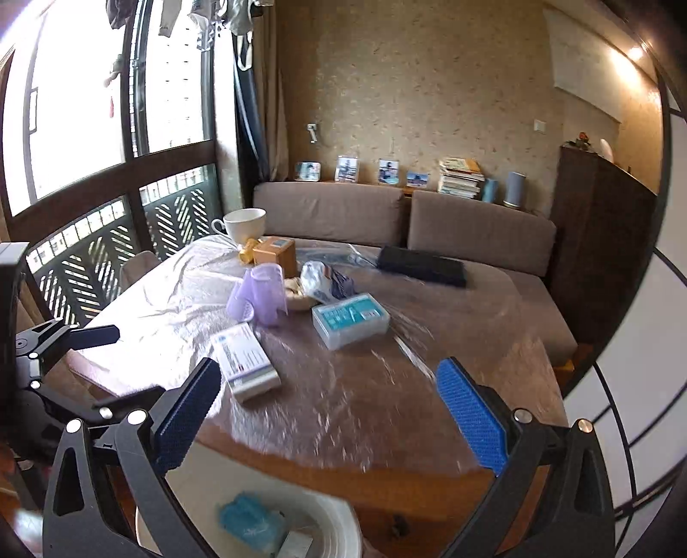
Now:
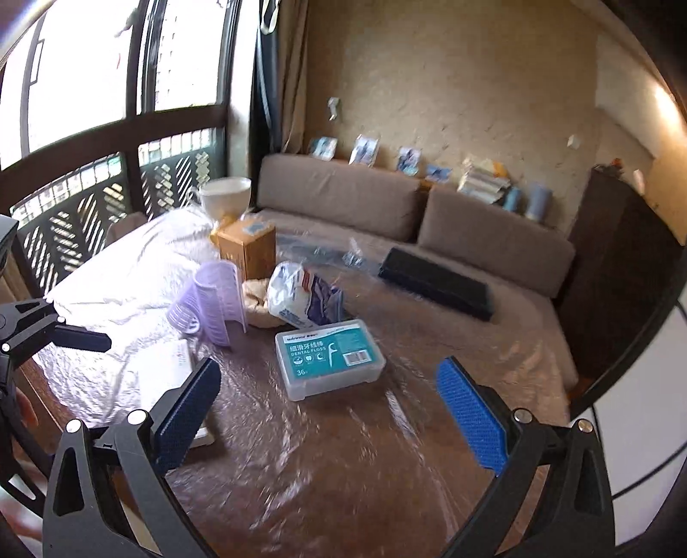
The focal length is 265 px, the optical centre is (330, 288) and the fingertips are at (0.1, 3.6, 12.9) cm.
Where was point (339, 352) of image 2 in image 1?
[358, 312]
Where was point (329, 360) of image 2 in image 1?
[352, 318]
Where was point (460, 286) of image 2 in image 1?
[440, 266]
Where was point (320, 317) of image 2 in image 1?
[340, 295]
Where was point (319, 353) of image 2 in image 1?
[344, 314]
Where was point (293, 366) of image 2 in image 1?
[329, 324]
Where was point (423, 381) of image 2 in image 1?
[419, 329]
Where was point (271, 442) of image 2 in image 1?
[321, 377]
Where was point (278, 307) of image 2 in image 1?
[312, 289]
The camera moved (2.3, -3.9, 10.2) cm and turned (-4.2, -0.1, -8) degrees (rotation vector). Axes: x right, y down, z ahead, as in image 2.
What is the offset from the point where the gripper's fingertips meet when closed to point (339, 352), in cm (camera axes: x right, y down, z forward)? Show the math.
Same point in image 1: (358, 312)
Lens distortion: small
With the camera's turn undone = (358, 312) rotated by (4.2, 0.1, 8) degrees = (356, 296)
Shift in y = 296 - 352 = -56 px
Pixels from centre = 296 - 288 = 8 px
Depth = (focal length · move down - pixels from centre · move ahead) / shift = (265 · (-3.9) - 8 · 10.2) / (-56) = (-1033.5 - 81.6) / (-56) = -1115.1 / (-56) = 19.9 cm
Right of the camera = (x - centre x) · depth / focal length = (339 - 330) · 19.9 / 265 = 0.7 cm
Down from the camera = (y - centre y) · depth / focal length = (352 - 288) · 19.9 / 265 = 4.8 cm
Offset = (right, down, depth) - fingertips = (0.7, 4.8, 19.9) - (0.1, 3.6, 12.9) = (0.6, 1.2, 7.0) cm
Would closing now pinch that exact spot? no
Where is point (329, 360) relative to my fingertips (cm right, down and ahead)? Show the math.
Same point in image 1: (352, 318)
Lens distortion: small
With the camera's turn undone = (352, 318) rotated by (4.2, 0.1, 8) degrees = (349, 301)
Shift in y = 301 - 360 = -59 px
Pixels from centre = 301 - 288 = 13 px
Depth = (focal length · move down - pixels from centre · move ahead) / shift = (265 · (-3.9) - 13 · 10.2) / (-59) = (-1033.5 - 132.6) / (-59) = -1166.1 / (-59) = 19.8 cm
Right of the camera ≈ 0.0 cm
Down from the camera ≈ 5.5 cm
Offset = (right, down, depth) - fingertips = (0.0, 5.5, 19.8) - (0.1, 3.6, 12.9) = (-0.1, 1.9, 6.9) cm
Would closing now pinch that exact spot? no
